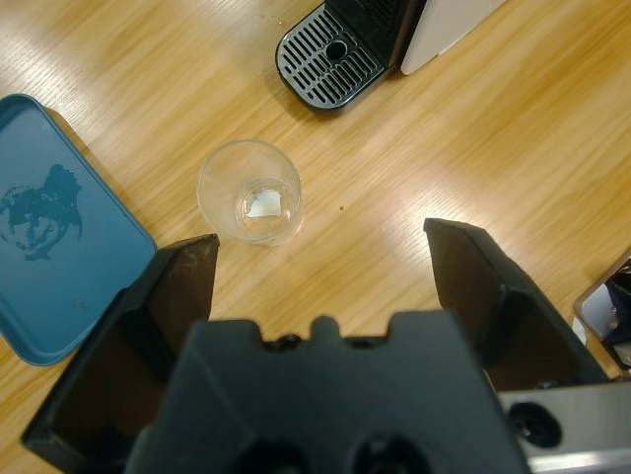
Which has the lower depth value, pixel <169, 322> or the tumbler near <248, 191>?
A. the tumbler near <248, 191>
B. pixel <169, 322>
B. pixel <169, 322>
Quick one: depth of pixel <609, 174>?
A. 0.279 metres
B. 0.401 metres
A. 0.279 metres
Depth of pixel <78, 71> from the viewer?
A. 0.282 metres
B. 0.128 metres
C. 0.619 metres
A. 0.282 metres
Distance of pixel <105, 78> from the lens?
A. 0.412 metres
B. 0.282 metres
B. 0.282 metres
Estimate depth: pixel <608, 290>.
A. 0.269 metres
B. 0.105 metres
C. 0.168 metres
A. 0.269 metres
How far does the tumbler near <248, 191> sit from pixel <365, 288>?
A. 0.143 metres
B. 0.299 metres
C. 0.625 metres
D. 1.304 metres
A. 0.143 metres
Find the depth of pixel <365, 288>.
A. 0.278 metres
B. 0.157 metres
A. 0.278 metres
